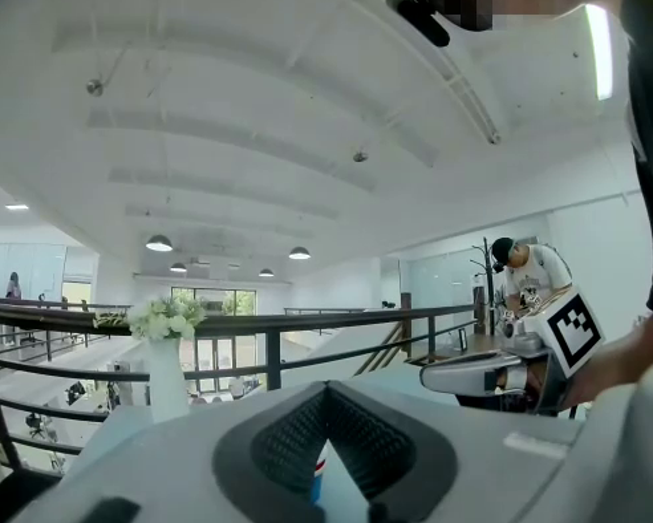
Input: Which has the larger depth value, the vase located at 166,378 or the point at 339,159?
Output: That would be the point at 339,159.
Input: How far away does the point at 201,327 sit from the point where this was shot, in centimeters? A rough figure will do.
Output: The point at 201,327 sits about 65 cm away.
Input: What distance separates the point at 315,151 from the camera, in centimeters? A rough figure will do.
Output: Depth: 346 cm.
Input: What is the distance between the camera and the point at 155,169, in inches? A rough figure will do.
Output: Somewhere near 124 in.
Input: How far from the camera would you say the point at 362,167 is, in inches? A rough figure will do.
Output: Looks like 152 in.
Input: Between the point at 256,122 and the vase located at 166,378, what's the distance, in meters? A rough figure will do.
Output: roughly 3.47 m
